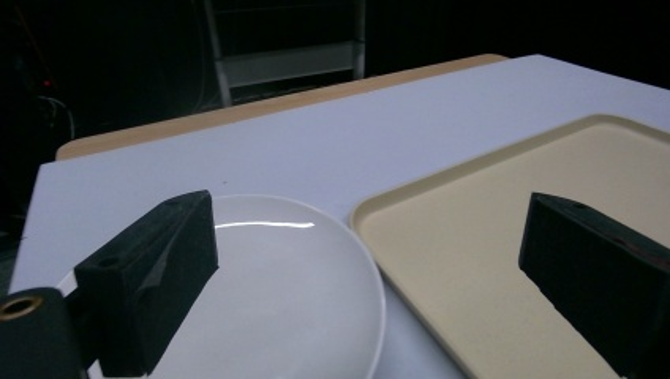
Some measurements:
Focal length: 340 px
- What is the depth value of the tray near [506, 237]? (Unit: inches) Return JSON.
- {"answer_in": 10.4}
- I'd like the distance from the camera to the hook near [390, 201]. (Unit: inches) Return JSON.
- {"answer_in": null}
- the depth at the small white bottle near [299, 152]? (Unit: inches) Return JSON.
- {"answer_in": null}
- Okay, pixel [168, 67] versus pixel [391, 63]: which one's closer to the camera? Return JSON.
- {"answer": "pixel [168, 67]"}
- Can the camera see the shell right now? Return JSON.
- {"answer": false}
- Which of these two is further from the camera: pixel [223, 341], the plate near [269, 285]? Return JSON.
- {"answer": "plate near [269, 285]"}
